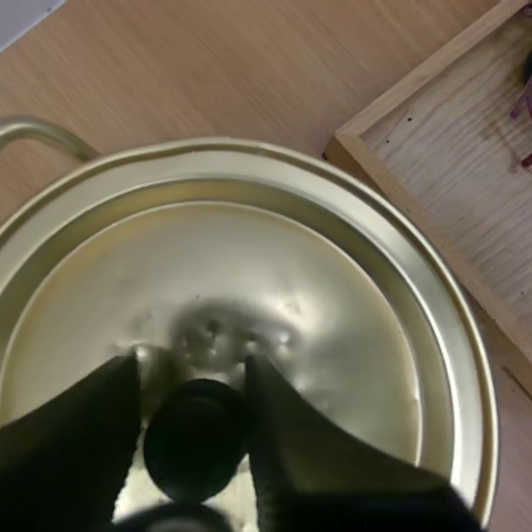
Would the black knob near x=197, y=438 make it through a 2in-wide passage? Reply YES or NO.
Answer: YES
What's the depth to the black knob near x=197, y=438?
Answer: 4.2in
